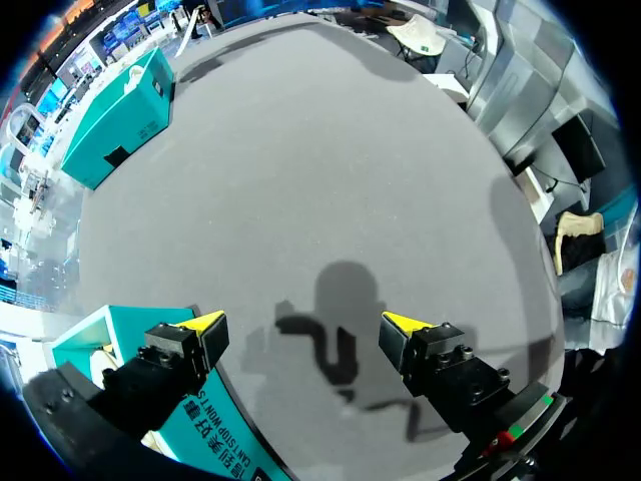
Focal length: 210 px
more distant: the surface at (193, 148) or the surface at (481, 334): surface at (193, 148)
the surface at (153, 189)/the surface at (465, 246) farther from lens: surface at (153, 189)
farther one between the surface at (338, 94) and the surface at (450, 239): surface at (338, 94)
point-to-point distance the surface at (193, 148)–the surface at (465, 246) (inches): 18.6
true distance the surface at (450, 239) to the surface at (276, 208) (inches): 9.5
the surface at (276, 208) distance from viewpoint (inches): 10.7
